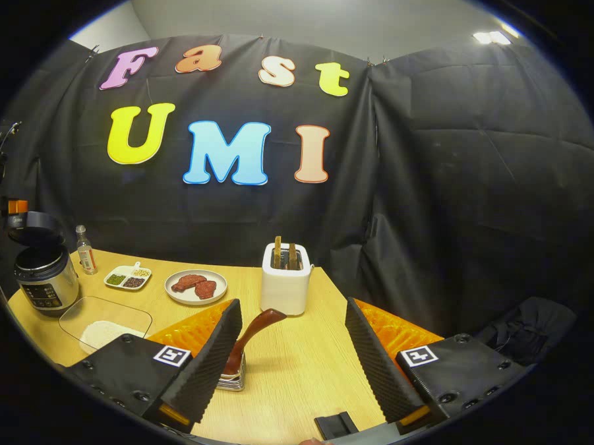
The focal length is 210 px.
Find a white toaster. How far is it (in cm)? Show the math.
Position in the image: (285, 286)
Edges: (262, 273), (308, 280)
Apparent size = sqrt((308 - 262)^2 + (280 - 273)^2) = 47 px
Real size: about 11.6 cm
Depth = focal length * real size / apparent size = 210 * 11.6 / 47 = 51.8 cm
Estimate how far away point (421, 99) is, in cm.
75.0
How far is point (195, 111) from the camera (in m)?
0.786
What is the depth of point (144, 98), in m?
0.668
